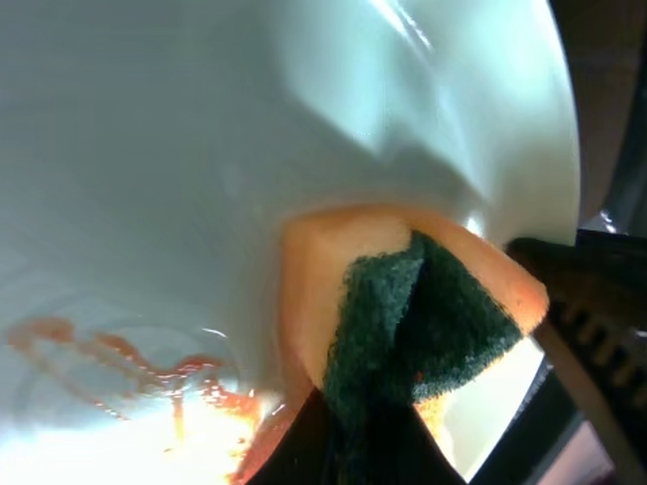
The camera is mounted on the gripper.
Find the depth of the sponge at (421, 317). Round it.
8 cm

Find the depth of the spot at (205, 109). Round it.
7 cm

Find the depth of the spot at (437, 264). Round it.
8 cm

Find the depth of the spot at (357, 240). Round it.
8 cm

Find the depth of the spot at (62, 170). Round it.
7 cm

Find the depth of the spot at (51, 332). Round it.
8 cm

